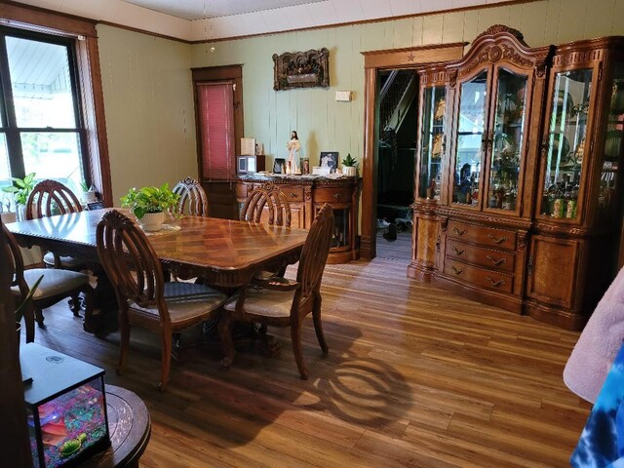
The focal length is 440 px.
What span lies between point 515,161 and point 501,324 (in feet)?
4.31

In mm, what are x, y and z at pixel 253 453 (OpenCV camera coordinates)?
(-261, 973, 1935)

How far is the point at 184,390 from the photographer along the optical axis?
2416mm

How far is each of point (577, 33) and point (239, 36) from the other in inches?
142

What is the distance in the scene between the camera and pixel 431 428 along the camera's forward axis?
6.89 feet

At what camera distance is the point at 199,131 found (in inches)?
229

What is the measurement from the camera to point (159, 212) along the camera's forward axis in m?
2.97

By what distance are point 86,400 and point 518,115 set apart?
354 centimetres

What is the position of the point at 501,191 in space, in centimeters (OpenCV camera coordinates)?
(157, -35, 362)

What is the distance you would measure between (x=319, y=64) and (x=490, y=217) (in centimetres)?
263

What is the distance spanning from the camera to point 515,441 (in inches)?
79.3

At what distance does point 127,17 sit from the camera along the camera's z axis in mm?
4738

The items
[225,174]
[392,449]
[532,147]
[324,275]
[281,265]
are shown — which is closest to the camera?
[392,449]

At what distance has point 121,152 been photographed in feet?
16.2

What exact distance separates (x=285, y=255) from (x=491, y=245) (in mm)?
1961

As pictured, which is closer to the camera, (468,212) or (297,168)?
(468,212)

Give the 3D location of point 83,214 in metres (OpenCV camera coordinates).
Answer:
(-1.86, -0.15, 3.55)

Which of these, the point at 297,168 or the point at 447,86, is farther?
the point at 297,168

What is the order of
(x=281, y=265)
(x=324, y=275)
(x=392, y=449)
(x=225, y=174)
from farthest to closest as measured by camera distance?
(x=225, y=174)
(x=324, y=275)
(x=281, y=265)
(x=392, y=449)

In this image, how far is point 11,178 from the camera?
4.10 metres

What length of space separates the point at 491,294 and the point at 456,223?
67 cm

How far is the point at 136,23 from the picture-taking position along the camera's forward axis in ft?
15.9

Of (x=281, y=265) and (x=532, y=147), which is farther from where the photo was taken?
(x=532, y=147)
